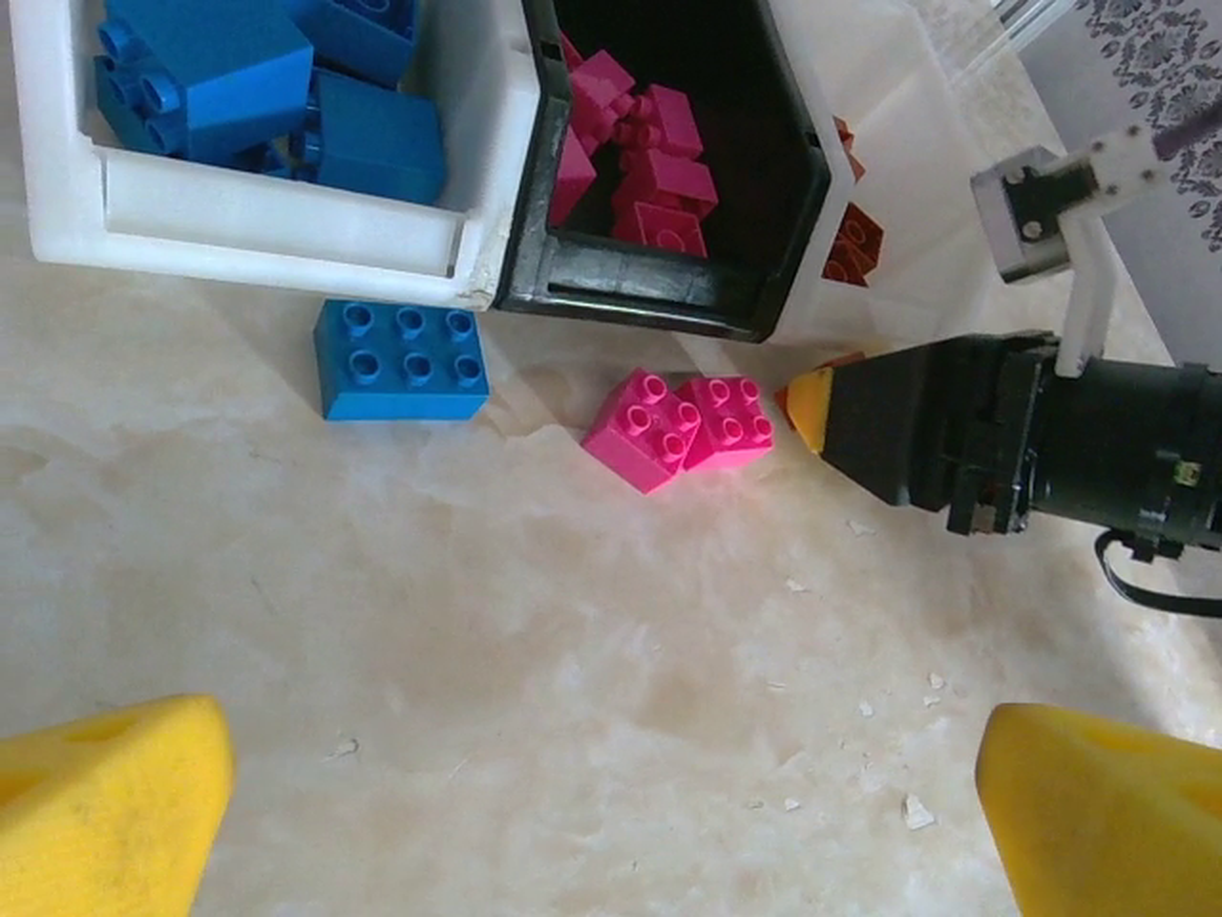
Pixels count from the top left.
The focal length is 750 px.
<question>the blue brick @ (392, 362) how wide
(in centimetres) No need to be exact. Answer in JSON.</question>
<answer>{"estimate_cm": 3}</answer>
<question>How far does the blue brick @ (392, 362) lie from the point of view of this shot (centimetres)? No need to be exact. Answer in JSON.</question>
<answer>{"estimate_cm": 22}</answer>
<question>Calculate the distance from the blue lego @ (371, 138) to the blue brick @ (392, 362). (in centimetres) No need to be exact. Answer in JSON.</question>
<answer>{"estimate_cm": 7}</answer>
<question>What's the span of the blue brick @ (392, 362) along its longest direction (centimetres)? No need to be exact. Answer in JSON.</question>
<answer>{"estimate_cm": 5}</answer>
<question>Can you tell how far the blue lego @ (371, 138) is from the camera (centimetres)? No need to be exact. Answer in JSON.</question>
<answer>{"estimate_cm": 23}</answer>
